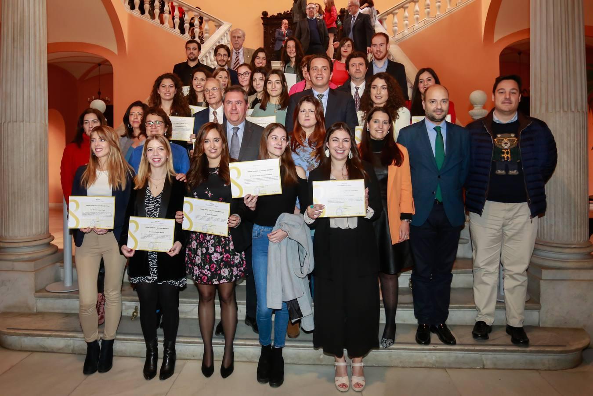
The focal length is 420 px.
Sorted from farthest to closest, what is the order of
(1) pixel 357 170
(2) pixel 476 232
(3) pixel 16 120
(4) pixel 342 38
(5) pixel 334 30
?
(5) pixel 334 30 > (4) pixel 342 38 > (3) pixel 16 120 > (2) pixel 476 232 > (1) pixel 357 170

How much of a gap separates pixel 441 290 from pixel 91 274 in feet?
9.45

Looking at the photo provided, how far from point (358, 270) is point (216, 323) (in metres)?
1.63

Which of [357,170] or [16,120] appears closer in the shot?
[357,170]

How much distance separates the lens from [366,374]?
133 inches

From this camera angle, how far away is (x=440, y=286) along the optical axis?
11.5ft

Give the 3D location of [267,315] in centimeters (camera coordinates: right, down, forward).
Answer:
(-23, 91, 324)

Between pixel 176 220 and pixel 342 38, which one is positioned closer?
pixel 176 220

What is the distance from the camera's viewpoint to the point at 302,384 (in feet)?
10.7

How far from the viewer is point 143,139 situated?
416cm

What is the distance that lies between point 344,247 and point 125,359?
86.8 inches

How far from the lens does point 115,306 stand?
3.42 m

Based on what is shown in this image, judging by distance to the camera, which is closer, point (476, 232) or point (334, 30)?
point (476, 232)

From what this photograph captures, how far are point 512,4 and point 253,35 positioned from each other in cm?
779

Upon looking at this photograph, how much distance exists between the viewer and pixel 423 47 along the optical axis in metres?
9.55

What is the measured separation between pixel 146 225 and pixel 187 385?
50.5 inches

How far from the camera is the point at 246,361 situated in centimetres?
359

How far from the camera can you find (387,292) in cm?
342

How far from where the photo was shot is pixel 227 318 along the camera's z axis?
3275 millimetres

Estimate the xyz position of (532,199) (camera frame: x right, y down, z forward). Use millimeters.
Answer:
(1957, 16, 3473)

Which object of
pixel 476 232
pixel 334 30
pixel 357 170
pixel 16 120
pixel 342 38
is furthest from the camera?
pixel 334 30

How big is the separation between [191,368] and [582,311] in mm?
3576

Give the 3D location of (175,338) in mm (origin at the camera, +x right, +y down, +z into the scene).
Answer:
(-981, 1138, 3391)
